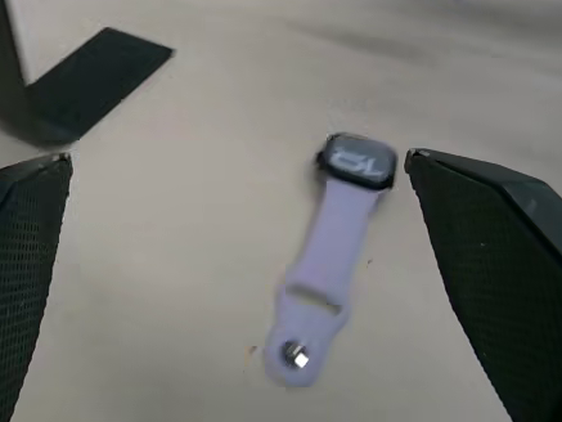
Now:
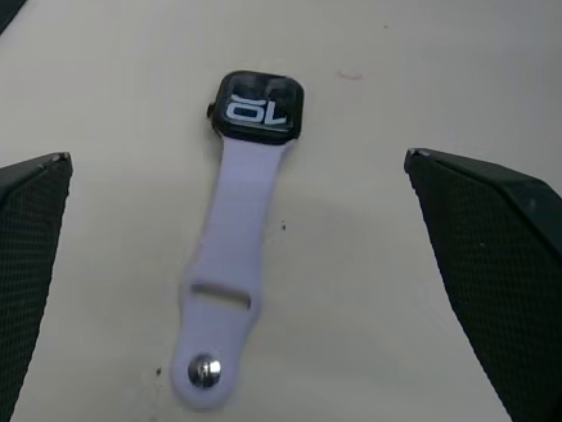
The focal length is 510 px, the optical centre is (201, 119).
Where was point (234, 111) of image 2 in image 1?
[338, 159]
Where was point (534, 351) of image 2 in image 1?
on the gripper
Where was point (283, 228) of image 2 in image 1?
[369, 262]
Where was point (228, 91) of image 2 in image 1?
[334, 146]
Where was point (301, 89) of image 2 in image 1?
[395, 154]
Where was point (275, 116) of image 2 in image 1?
[373, 169]
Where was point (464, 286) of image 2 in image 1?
on the gripper
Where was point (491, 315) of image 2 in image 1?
on the gripper
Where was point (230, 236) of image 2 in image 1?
[325, 257]
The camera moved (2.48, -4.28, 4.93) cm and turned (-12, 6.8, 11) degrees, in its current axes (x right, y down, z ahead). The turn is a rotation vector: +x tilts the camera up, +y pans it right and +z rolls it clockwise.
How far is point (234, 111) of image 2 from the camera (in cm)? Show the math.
Match in image 1: (338, 159)
Lens distortion: small
Without the rotation = (338, 159) rotated by (12, -6.8, -11) degrees = (271, 32)
Parallax in y = 32 - 111 = -79 px
Pixels from centre = 32 - 119 = -87 px
Depth = (focal length × move down - pixels from centre × move ahead) / parallax = (510 × (-4.28) - (-87) × 4.93) / (-79) = (-2182.8 - (-428.91)) / (-79) = -1753.89 / (-79) = 22.2 cm
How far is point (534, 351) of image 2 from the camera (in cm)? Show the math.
Match in image 1: it moves with the camera, so can't triangulate
Depth by eye ≈ 6.6 cm
